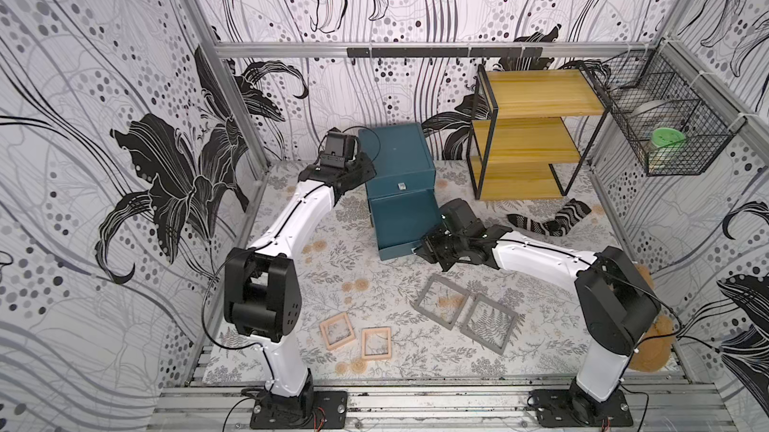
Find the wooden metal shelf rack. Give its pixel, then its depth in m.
(532, 132), 1.081 m
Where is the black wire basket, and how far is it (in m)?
(669, 118), 0.910 m
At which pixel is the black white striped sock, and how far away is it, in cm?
(575, 209), 107.5 cm
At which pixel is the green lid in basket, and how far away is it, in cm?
(661, 137), 80.9 cm
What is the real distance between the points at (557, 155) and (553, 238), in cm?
24.4
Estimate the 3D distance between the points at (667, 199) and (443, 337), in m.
0.702
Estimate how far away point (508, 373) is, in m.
0.803
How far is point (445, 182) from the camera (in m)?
1.182
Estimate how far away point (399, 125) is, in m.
1.163
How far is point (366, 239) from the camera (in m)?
1.037
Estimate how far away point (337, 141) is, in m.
0.691
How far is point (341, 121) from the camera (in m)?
1.145
